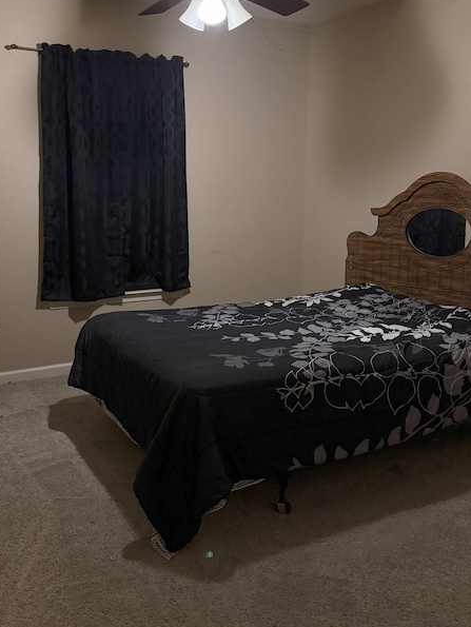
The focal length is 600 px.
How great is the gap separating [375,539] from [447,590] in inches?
13.2

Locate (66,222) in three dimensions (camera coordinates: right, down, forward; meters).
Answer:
(-1.15, -0.62, 4.05)

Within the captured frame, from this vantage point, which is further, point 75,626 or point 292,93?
point 292,93

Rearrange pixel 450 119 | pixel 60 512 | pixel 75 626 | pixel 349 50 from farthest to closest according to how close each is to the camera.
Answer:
pixel 349 50 > pixel 450 119 > pixel 60 512 > pixel 75 626

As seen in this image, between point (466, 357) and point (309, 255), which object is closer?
point (466, 357)

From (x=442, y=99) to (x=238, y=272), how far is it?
6.51 feet

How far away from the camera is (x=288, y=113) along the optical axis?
4915mm

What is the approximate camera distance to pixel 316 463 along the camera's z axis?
248cm

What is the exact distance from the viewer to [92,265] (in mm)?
4142

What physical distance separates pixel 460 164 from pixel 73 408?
285cm

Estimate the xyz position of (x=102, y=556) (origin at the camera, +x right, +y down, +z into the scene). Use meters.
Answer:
(-0.48, 0.87, 2.21)

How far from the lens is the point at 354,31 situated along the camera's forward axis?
14.7ft

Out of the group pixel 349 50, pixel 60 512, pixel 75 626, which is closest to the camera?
pixel 75 626

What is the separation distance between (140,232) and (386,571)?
2.86 metres

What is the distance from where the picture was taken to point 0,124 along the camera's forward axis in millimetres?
3813

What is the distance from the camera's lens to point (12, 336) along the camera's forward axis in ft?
13.4

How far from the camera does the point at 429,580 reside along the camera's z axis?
2.15 metres

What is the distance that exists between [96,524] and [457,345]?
1.81 metres

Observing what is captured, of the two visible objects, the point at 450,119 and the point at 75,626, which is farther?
the point at 450,119

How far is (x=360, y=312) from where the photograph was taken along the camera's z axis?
3.49 meters

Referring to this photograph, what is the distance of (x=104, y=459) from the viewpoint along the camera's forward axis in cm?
296

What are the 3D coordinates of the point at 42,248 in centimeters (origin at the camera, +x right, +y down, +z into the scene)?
(-132, -45, 407)

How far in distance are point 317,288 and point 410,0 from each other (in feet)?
7.42
